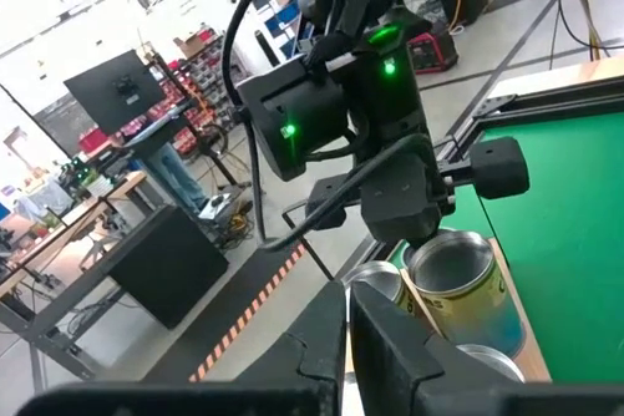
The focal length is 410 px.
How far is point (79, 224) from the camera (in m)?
2.49
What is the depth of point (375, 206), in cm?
28.7
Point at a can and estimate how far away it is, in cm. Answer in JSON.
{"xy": [453, 272], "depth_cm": 30.6}
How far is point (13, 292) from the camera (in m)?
2.44
